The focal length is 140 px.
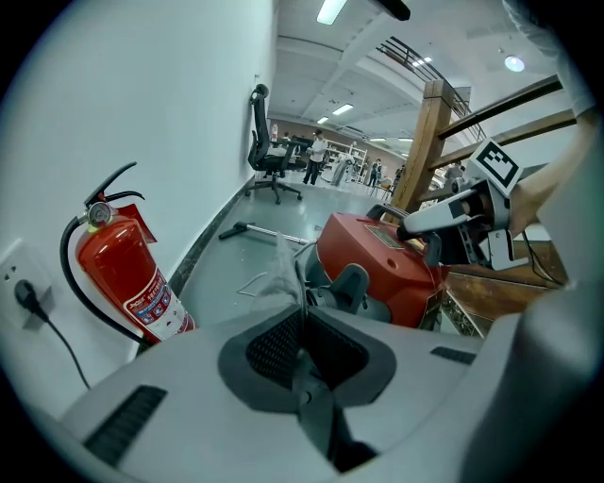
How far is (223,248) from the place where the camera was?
0.704 m

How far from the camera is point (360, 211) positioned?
71.73 inches

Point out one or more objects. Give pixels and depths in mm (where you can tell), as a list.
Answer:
- bag (280, 268)
- grey fitting (344, 289): 132 mm

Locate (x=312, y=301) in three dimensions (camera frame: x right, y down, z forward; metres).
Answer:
(0.011, 0.062, 0.132)

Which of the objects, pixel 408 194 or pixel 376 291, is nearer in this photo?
pixel 376 291

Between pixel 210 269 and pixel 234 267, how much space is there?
108 mm

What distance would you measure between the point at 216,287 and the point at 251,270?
17.1 cm

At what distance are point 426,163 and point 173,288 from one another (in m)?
1.385

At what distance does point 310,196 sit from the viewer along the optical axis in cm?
191.1

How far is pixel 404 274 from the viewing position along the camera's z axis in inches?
4.95

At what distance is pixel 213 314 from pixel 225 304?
0.056 metres

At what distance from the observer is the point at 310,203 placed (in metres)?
1.652

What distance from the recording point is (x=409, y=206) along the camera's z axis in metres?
0.786

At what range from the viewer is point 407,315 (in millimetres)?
125

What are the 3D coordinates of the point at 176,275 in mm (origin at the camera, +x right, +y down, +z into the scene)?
(-463, 142, 422)

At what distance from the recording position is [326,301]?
0.133 metres

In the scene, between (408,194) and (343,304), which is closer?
(343,304)

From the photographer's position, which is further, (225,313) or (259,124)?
(259,124)
